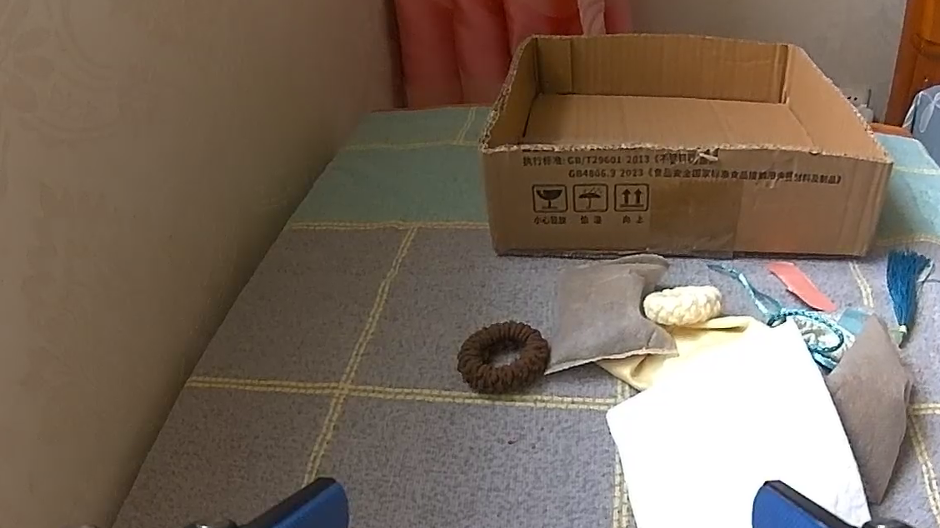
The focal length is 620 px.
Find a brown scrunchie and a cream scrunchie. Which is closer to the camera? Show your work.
Brown scrunchie: pixel (502, 357), depth ≈ 33.0 cm
Cream scrunchie: pixel (682, 306), depth ≈ 30.0 cm
Comparison: 30.0 < 33.0
Closer: cream scrunchie
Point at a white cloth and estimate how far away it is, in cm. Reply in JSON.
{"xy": [734, 461], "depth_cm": 24.5}
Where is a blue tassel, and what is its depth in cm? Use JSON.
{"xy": [907, 289], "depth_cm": 34.7}
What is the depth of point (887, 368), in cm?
25.9
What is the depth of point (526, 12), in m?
0.75
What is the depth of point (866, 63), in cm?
113.7
